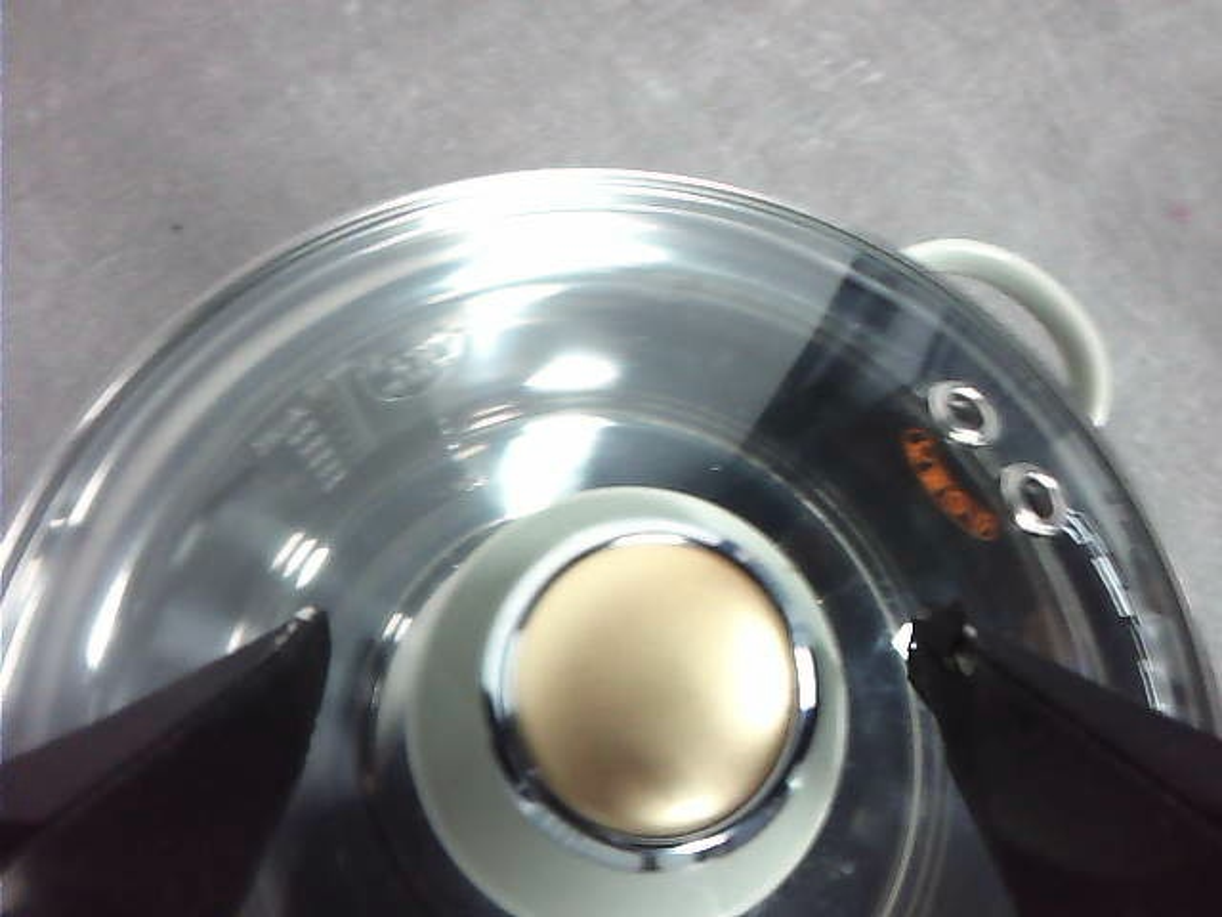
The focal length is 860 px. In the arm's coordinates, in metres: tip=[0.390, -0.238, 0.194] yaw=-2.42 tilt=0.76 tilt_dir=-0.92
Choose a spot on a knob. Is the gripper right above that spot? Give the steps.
Knob: at (653, 694)
Going straight down, the gripper lands at: (624, 634)
Error right in the picture ≈ 0.003 m
Error up in the picture ≈ -0.010 m
Picture right, in the arm's axes = (cos(yaw), sin(yaw)) = (cos(-2.42), sin(-2.42)) = (-0.751, -0.661)
Picture up, in the arm's axes = (-sin(yaw), cos(yaw)) = (0.661, -0.751)
Move = error right × picture right + error up × picture up = 0.003 × (-0.751, -0.661) + (-0.010) × (0.661, -0.751) = (-0.009, 0.006) m
New position = tip + move = (0.390, -0.238) + (-0.009, 0.006) = (0.381, -0.232) m
Length of the move = √((-0.009)² + 0.006²) = 0.011 m
Lined up (within 0.02 m)? 0.011 < 0.02, so yes
